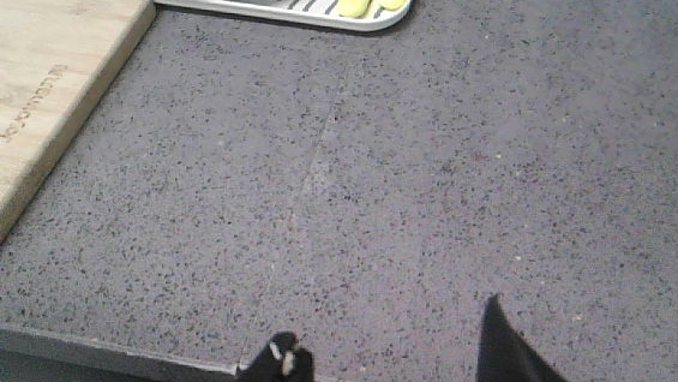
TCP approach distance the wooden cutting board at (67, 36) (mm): 338
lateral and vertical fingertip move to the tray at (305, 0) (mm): left 63, up 61
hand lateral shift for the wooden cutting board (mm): left 227
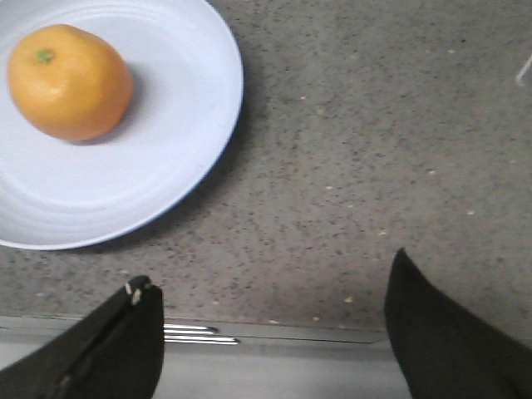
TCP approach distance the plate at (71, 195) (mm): 162
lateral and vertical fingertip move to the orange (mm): left 119, up 44
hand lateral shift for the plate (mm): left 135
